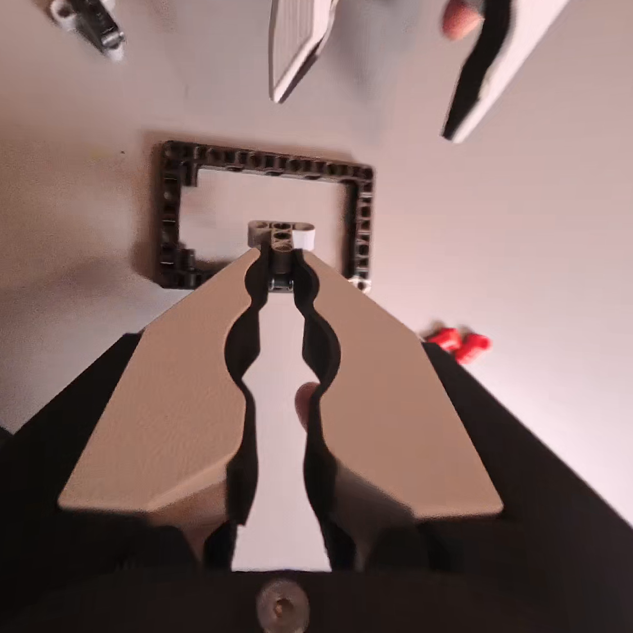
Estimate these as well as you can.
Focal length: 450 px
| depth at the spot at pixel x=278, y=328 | 19.5 cm |
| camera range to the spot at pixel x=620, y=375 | 26.2 cm |
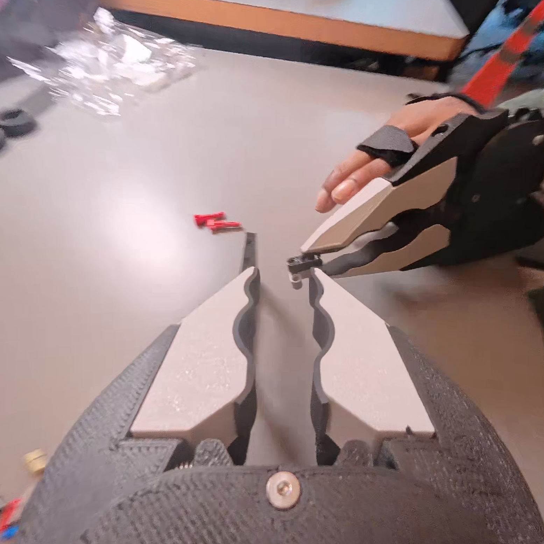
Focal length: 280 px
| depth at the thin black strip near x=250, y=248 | 26.8 cm |
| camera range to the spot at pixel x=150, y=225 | 28.4 cm |
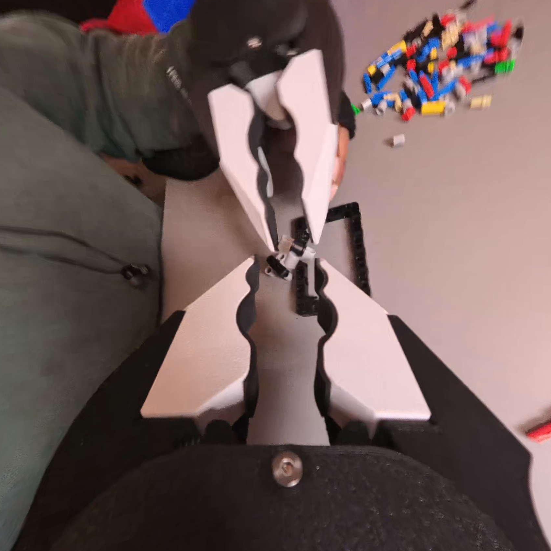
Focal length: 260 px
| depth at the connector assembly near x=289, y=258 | 15.4 cm |
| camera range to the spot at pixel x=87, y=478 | 5.2 cm |
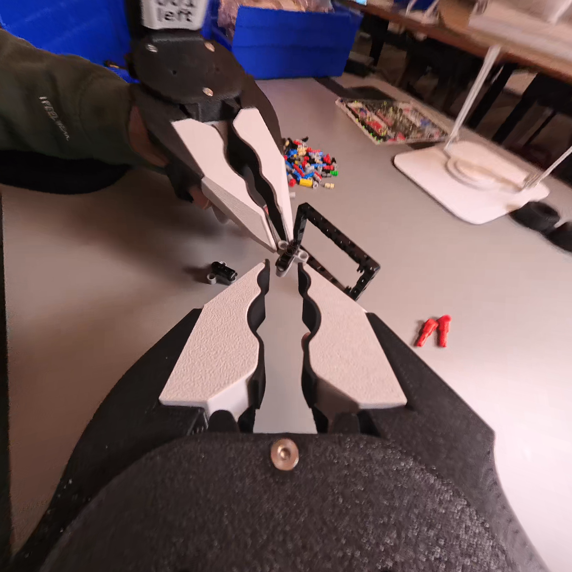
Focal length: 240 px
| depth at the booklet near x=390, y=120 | 47.3 cm |
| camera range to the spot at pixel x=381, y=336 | 8.3 cm |
